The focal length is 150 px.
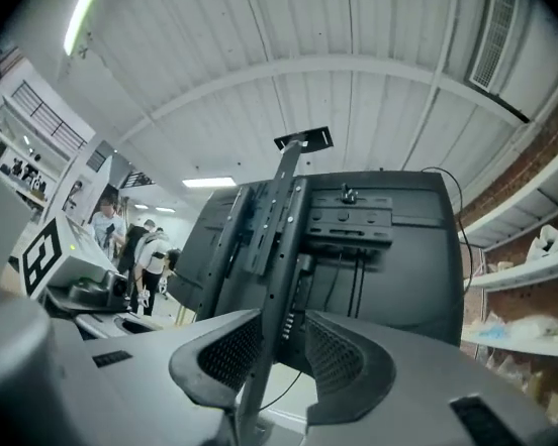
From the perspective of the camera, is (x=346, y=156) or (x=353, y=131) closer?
(x=353, y=131)

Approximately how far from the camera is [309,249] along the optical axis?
17.73 inches

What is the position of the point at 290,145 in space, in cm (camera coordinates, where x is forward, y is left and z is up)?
(59.4, -4.5, 31.6)

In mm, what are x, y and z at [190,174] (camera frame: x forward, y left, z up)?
(3040, 1912, 1081)

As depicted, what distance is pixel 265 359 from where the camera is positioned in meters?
0.25

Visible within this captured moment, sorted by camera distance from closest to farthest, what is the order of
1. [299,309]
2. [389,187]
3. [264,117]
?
1. [299,309]
2. [389,187]
3. [264,117]

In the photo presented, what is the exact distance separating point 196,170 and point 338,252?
130.51 inches

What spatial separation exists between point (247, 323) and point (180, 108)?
2.57m

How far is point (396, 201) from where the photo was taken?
1.330 feet

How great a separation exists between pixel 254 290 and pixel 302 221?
24.7 cm

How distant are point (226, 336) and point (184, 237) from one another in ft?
15.33

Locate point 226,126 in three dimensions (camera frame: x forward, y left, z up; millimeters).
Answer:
(1868, 706, 1312)

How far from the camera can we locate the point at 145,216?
4306 mm

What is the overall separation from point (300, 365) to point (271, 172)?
8.595 ft

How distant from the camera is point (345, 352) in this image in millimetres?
57

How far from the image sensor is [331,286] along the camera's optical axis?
370mm

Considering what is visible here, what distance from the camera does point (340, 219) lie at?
1.199ft

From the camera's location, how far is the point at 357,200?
367mm

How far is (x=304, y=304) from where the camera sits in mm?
368

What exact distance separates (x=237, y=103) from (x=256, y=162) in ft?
3.32

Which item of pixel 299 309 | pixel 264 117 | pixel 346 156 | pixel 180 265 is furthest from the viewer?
pixel 346 156

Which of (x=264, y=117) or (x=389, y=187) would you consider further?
(x=264, y=117)

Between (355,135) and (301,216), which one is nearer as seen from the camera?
(301,216)
